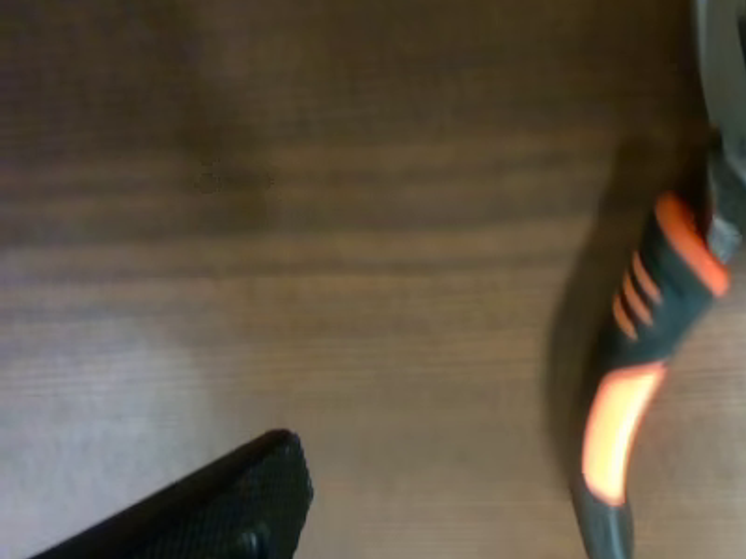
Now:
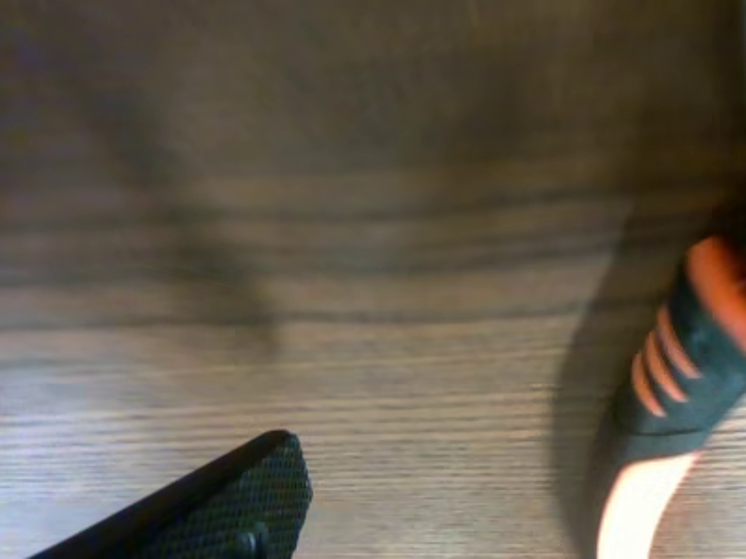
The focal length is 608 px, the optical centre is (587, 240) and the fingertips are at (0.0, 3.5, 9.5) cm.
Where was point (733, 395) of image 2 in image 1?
[692, 318]
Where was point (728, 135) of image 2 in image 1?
[680, 112]
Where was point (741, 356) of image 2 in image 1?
[697, 284]
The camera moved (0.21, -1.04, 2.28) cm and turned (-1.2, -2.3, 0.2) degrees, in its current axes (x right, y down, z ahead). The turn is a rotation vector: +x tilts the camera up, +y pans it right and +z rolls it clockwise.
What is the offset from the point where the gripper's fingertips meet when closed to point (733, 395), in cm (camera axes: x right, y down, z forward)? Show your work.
In image 1: (692, 318)
Lens distortion: small
Corrected for the turn = (692, 318) rotated by (1.2, 2.3, -0.2) degrees = (717, 305)
Disparity in y = 305 - 395 = -90 px
Pixels from centre = 305 - 240 = 65 px
Depth = (focal length · move down - pixels from centre · move ahead) / disparity = (608 · (-1.04) - 65 · 2.28) / (-90) = (-632.32 - 148.2) / (-90) = -780.52 / (-90) = 8.7 cm
Right of the camera = (x - centre x) · depth / focal length = (733 - 587) · 8.7 / 608 = 2.1 cm
Down from the camera = (y - centre y) · depth / focal length = (395 - 240) · 8.7 / 608 = 2.2 cm
Offset = (right, down, depth) - fingertips = (2.1, 2.2, 8.7) - (0.0, 3.5, 9.5) = (2.1, -1.3, -0.8) cm
Between the fingers? maybe
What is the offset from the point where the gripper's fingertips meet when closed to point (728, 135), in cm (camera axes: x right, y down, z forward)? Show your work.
In image 1: (680, 112)
Lens distortion: small
Corrected for the turn = (680, 112) rotated by (1.2, 2.3, -0.2) degrees = (705, 97)
Disparity in y = 97 - 135 = -38 px
Pixels from centre = 97 - 240 = -143 px
Depth = (focal length · move down - pixels from centre · move ahead) / disparity = (608 · (-1.04) - (-143) · 2.28) / (-38) = (-632.32 - (-326.04)) / (-38) = -306.28 / (-38) = 8.1 cm
Right of the camera = (x - centre x) · depth / focal length = (728 - 587) · 8.1 / 608 = 1.9 cm
Down from the camera = (y - centre y) · depth / focal length = (135 - 240) · 8.1 / 608 = -1.4 cm
Offset = (right, down, depth) - fingertips = (1.9, -1.4, 8.1) - (0.0, 3.5, 9.5) = (1.9, -4.9, -1.4) cm
Between the fingers? no
